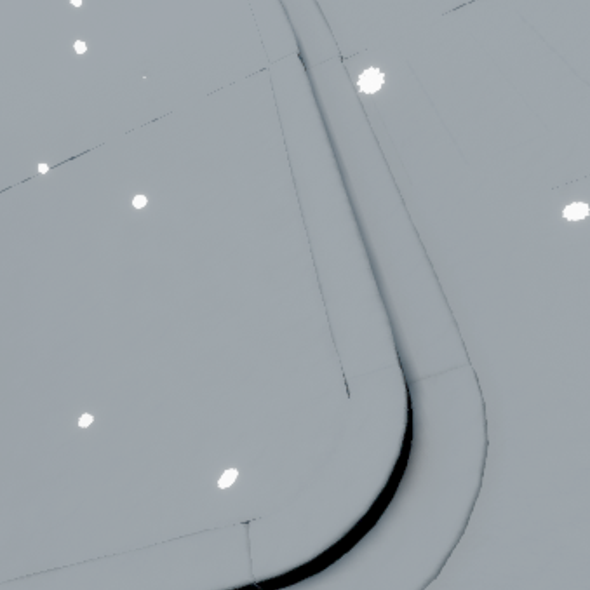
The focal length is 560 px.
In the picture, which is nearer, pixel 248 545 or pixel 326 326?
pixel 248 545

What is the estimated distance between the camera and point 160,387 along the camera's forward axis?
383 cm

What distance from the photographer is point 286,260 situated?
430 centimetres

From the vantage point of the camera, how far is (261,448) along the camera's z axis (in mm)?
3240

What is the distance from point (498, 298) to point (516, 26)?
3.27 metres

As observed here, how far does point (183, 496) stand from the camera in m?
3.17

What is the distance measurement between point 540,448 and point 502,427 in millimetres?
227

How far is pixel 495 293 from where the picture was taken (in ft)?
12.5

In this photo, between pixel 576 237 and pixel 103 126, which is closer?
pixel 576 237

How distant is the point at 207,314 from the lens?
4.18 metres

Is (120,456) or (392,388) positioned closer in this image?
(392,388)

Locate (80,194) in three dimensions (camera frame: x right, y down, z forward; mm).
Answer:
(-2310, -1040, 6109)

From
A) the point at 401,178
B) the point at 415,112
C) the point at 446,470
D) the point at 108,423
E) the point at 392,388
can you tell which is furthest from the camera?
the point at 415,112

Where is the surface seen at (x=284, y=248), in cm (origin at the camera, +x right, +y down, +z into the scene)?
(-9, -33, 439)

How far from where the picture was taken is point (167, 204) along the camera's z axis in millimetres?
5379

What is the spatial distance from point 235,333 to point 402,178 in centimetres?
200

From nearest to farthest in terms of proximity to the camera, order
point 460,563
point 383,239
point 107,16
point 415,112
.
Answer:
point 460,563 → point 383,239 → point 415,112 → point 107,16

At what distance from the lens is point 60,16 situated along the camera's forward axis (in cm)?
1063

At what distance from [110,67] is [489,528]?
772 centimetres

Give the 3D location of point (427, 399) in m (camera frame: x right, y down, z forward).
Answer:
(0.79, 0.64, 3.34)

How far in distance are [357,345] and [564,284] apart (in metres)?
1.36

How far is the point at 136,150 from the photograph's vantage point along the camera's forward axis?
6307 mm

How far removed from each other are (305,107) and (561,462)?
392cm
